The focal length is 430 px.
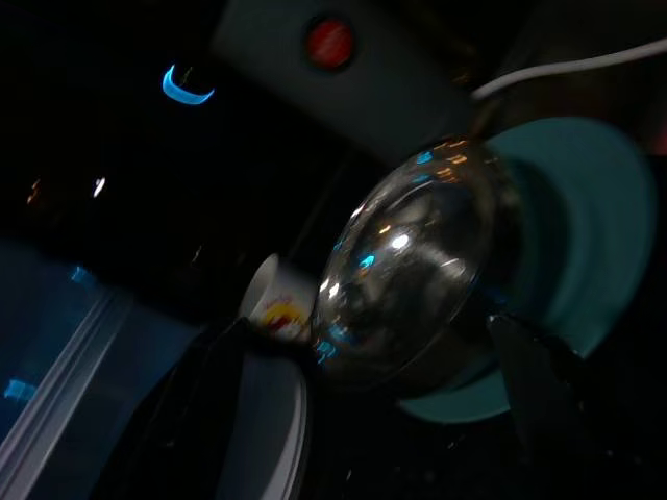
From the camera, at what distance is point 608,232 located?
20.9 centimetres

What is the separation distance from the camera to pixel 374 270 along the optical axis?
0.914 feet

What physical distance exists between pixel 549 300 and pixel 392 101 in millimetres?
244

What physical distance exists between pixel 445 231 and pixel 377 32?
22.5 centimetres

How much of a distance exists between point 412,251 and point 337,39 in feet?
0.689

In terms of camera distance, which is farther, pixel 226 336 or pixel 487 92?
pixel 487 92

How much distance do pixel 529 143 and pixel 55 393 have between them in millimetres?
376

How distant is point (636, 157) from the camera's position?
21.1 cm

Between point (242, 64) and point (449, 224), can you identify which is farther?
point (242, 64)

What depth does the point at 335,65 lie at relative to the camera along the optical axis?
0.368 meters

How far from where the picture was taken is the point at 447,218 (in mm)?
245

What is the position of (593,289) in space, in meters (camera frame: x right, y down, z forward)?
(0.123, 0.019, 0.204)

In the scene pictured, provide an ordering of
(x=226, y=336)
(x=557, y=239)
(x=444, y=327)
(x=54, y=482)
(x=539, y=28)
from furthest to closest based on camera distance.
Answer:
(x=539, y=28)
(x=54, y=482)
(x=557, y=239)
(x=444, y=327)
(x=226, y=336)

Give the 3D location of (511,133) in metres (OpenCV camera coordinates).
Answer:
(0.126, -0.083, 0.308)

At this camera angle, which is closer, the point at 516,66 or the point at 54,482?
the point at 54,482

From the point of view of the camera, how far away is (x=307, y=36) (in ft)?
1.167

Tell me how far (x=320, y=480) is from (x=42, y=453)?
8.02 inches

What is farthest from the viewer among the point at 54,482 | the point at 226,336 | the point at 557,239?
the point at 54,482

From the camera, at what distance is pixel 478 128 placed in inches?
17.15

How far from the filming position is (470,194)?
236 mm

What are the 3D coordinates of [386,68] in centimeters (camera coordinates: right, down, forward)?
(4.3, -16.1, 38.0)

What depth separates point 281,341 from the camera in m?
0.501

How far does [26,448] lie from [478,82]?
20.02 inches
